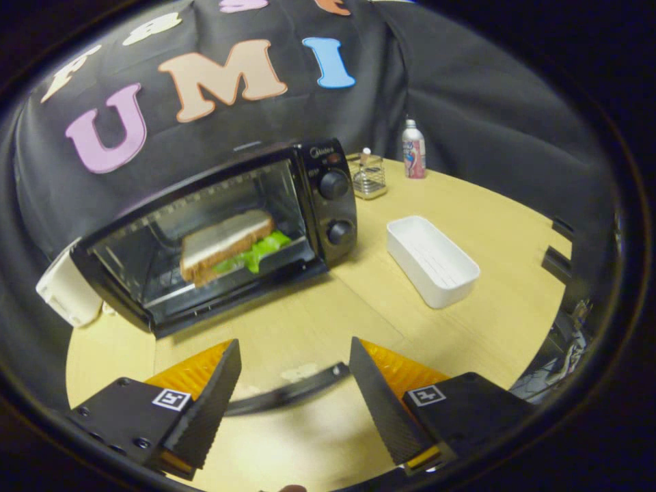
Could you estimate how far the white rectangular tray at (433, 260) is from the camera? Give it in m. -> Estimated at 0.306 m.
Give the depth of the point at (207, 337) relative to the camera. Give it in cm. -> Approximately 25.2 cm.
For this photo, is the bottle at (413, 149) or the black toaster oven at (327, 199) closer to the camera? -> The closer one is the black toaster oven.
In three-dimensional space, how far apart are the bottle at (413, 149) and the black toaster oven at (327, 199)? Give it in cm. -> Straight line: 44.0 cm.
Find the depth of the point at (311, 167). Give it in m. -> Around 0.226 m.
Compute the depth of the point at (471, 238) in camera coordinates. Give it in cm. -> I'd say 34.1 cm.
